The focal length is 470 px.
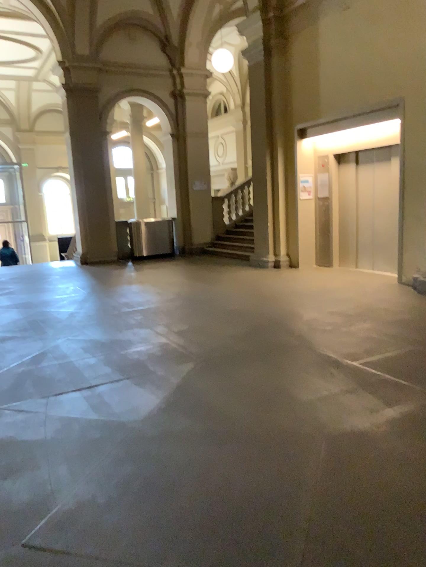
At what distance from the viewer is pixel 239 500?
2.18 m

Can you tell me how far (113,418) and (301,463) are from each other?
4.21ft

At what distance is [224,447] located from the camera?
105 inches

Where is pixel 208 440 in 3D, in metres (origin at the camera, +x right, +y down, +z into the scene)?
(-0.03, 0.93, 2.75)

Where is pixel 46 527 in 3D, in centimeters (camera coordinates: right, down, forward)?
(-73, 108, 207)

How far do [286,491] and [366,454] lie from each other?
56 cm

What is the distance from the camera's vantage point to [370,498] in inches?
84.9

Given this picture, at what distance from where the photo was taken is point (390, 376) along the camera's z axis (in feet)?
11.7

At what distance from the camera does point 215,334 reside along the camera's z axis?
4.91 m

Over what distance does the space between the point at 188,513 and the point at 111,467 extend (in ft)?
1.96

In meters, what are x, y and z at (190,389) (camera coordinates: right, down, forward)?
(-0.17, 0.80, 3.51)

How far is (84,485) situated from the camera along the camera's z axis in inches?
93.1

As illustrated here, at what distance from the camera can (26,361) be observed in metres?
4.32

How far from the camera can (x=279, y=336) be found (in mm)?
4719

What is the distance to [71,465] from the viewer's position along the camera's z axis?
256 centimetres

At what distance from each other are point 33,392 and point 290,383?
6.42ft

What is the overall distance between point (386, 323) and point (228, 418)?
104 inches
